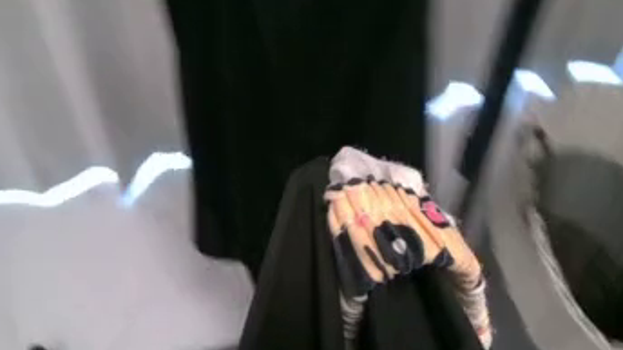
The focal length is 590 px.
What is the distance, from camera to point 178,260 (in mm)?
1243

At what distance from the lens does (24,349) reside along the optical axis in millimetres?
1089

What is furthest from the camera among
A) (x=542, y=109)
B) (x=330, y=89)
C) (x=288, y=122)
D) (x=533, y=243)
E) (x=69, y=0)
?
(x=69, y=0)

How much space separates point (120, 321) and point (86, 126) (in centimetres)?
48.8

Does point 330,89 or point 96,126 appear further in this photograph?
point 96,126

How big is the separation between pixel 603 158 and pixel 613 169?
2.5 cm

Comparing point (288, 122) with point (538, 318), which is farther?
point (538, 318)

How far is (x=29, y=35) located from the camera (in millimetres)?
1185

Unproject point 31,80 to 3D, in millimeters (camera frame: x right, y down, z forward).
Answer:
(-610, -205, 1264)

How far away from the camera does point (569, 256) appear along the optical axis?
120.8 centimetres

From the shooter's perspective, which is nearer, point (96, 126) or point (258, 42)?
point (258, 42)

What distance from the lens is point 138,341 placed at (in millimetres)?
1113

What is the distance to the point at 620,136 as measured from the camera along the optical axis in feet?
3.48

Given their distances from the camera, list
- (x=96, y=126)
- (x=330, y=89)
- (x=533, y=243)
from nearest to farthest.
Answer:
1. (x=330, y=89)
2. (x=533, y=243)
3. (x=96, y=126)

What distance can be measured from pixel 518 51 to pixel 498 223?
0.28 m

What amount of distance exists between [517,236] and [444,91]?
0.88m

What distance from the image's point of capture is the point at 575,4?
158.6 cm

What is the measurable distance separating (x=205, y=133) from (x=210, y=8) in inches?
6.59

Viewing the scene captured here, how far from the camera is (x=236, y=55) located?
0.51 metres

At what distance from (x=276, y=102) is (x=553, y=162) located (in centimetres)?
77.1

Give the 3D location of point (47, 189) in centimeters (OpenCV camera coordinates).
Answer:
(-61.9, 3.4, 135.9)

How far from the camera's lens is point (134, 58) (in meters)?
1.32

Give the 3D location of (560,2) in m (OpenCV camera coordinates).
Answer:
(0.637, -0.442, 1.559)
